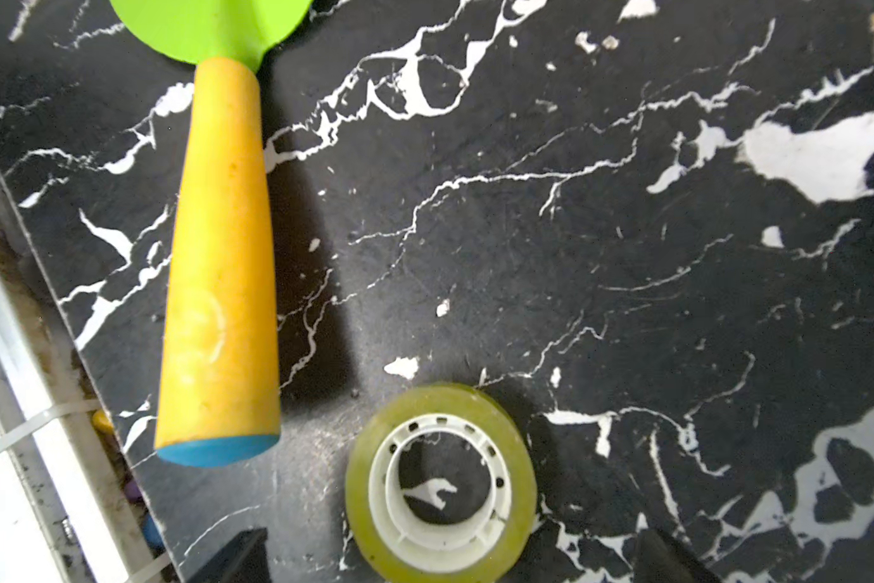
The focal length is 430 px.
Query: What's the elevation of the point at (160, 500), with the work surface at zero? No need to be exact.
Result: about 0 in
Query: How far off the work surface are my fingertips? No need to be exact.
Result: about 1 in
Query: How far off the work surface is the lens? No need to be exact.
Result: about 5 in
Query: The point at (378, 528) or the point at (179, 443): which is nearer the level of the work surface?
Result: the point at (378, 528)
